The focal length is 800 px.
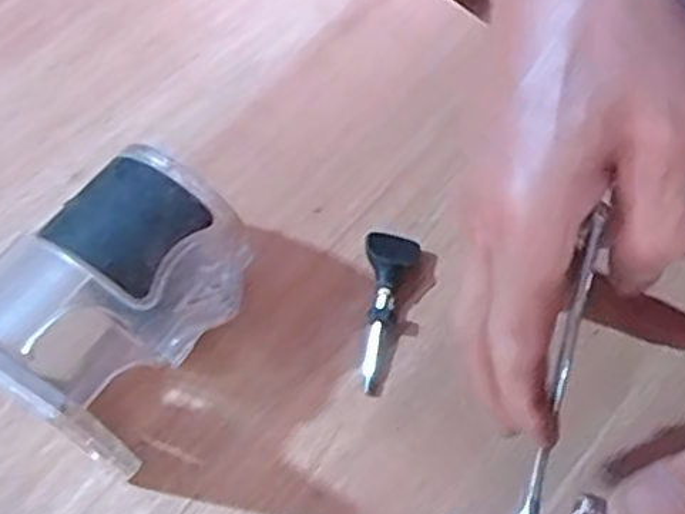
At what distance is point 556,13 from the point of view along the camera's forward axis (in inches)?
8.33

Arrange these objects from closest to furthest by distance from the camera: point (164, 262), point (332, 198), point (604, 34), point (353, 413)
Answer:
point (604, 34)
point (164, 262)
point (353, 413)
point (332, 198)

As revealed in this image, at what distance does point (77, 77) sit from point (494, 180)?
0.28 meters

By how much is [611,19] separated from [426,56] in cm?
22.5

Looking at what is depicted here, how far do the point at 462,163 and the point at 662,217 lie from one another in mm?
188

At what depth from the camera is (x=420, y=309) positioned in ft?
1.21

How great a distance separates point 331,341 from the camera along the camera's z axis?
36.5 cm

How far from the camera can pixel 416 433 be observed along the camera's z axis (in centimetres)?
34.5

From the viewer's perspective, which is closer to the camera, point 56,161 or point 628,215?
point 628,215

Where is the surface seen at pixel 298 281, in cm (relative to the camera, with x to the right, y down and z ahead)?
(-2.0, 1.1, 37.7)

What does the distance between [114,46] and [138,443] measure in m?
0.21

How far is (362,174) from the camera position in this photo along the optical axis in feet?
1.31

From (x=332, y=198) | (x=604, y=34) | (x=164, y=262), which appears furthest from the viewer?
(x=332, y=198)

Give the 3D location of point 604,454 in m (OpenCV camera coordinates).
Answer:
(0.113, 0.085, 0.332)

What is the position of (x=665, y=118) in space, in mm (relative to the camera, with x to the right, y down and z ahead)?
(83, -36, 200)

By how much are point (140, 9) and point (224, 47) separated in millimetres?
51

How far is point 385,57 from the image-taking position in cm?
42.6

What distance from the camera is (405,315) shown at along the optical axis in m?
0.37

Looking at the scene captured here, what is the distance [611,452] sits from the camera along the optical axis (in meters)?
0.33

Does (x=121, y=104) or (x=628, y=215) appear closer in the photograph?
(x=628, y=215)

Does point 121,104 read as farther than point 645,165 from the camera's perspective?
Yes

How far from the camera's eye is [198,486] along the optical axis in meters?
0.34

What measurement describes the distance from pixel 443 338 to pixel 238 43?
0.19 m
